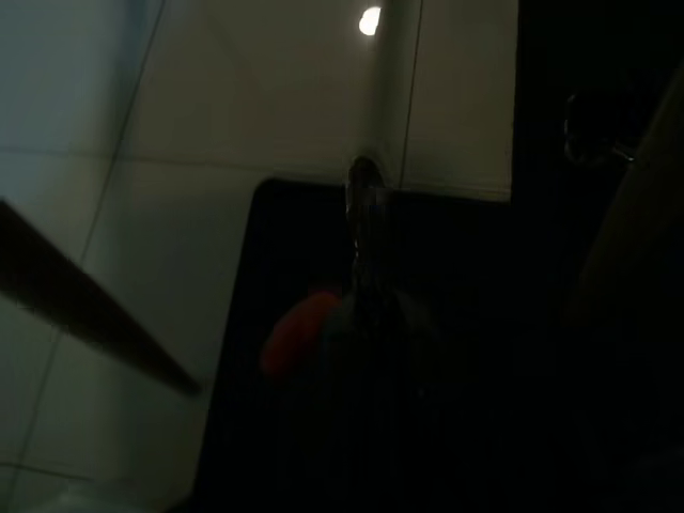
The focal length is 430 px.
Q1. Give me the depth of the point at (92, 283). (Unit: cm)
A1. 38.7 cm.

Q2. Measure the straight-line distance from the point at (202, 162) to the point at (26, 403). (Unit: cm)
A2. 50.3 cm.

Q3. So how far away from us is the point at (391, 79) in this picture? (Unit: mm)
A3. 809 mm.

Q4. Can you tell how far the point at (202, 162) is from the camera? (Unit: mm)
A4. 796 mm.

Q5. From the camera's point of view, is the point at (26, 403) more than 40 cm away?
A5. Yes.

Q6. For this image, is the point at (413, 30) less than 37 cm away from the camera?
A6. No.

